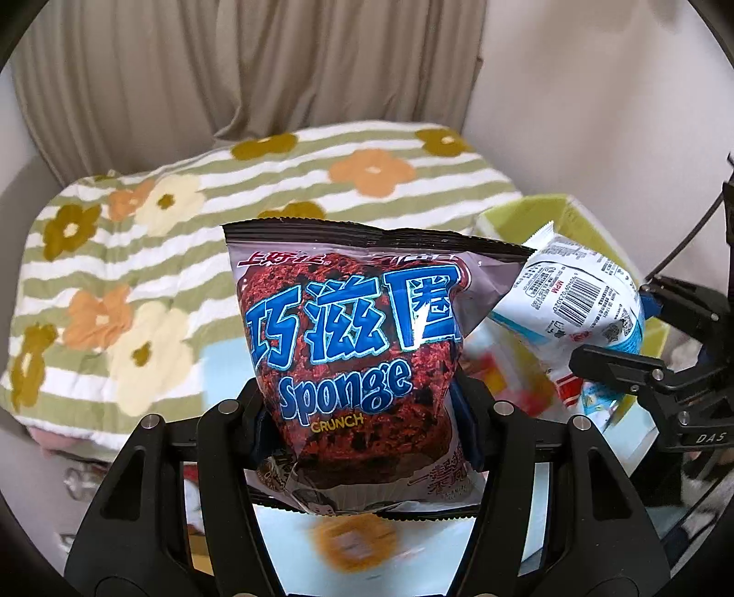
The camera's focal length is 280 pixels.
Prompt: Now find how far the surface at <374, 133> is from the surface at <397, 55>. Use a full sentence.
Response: Taking depth into account, the surface at <397, 55> and the surface at <374, 133> are 449 mm apart.

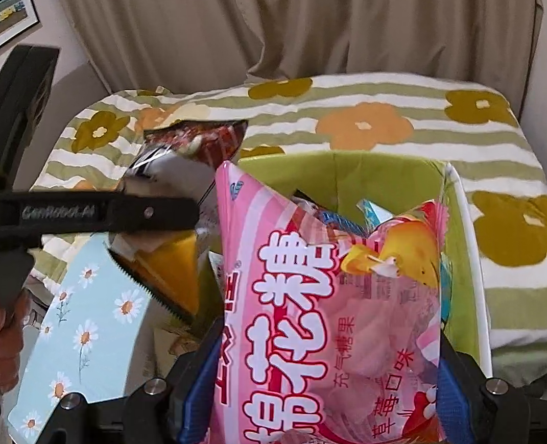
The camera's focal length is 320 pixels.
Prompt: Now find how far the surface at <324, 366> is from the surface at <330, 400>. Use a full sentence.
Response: Taking depth into account, the surface at <330, 400> and the surface at <324, 366> are 11 mm apart.

